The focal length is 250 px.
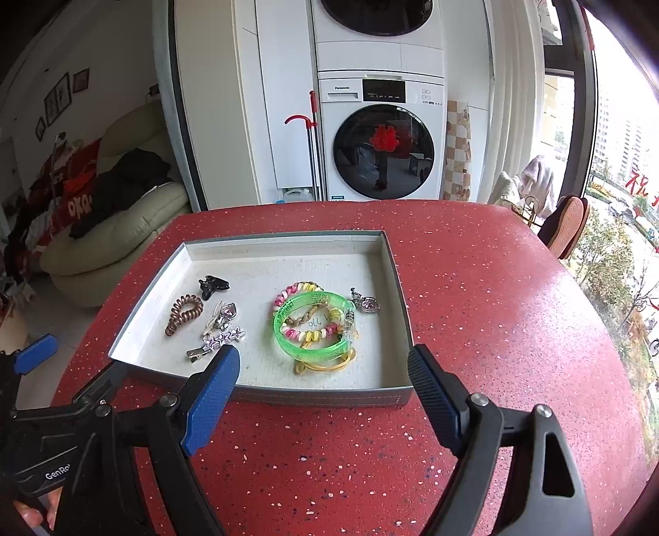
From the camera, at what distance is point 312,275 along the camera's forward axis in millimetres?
304

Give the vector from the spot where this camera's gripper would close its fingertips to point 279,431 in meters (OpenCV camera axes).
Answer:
(-0.035, 0.080, 0.042)

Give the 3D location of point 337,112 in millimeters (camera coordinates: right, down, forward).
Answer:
(66, -766, 964)

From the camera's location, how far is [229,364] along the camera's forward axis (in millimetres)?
101

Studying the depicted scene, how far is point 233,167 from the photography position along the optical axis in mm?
910

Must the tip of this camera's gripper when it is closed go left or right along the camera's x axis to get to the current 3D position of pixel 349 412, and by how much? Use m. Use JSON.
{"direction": "right", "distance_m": 0.020}

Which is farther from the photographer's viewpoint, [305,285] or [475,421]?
[305,285]

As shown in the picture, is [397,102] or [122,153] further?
[122,153]

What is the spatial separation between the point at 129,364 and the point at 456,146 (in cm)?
144.6

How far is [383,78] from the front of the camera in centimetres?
82.8

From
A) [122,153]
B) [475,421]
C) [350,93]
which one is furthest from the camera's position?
[122,153]

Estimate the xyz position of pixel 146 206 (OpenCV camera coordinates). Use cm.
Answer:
(-69.0, -29.7, 79.0)

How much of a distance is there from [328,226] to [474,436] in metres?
0.38

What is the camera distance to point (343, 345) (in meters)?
0.20

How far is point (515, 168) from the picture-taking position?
0.78 m

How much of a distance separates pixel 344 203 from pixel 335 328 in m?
0.31

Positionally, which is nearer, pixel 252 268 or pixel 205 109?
pixel 252 268

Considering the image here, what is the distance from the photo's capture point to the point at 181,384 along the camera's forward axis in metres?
0.18

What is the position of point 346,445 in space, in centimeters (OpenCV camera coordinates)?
(1.8, 12.1, 16.0)

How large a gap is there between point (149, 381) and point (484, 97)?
5.595 feet

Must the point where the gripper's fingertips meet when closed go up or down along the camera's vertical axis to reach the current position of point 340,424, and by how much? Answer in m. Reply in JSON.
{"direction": "down", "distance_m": 0.073}

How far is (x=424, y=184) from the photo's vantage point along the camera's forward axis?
3.779 feet

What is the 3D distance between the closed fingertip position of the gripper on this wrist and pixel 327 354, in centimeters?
6.5

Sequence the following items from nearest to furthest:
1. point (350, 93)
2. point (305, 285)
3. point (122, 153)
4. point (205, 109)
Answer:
point (305, 285) < point (205, 109) < point (350, 93) < point (122, 153)

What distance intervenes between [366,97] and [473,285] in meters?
1.04

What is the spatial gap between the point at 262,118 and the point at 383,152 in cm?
60.3

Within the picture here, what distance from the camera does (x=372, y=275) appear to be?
298 mm
